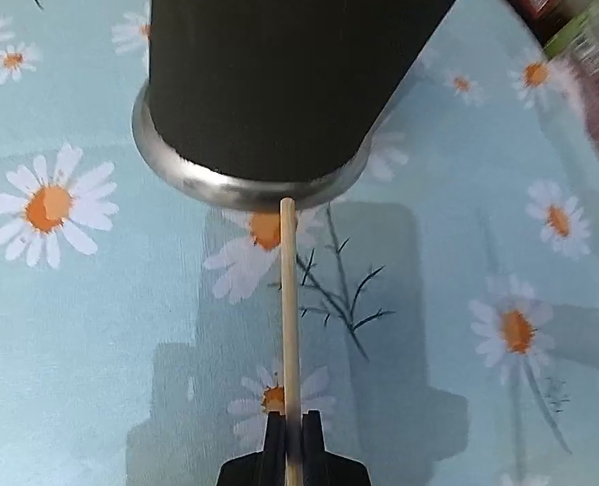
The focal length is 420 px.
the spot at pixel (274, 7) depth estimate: 10 centimeters
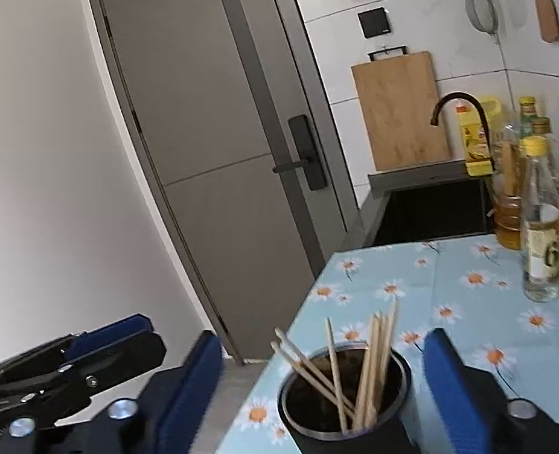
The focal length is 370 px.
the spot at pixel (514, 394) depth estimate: 34 centimeters
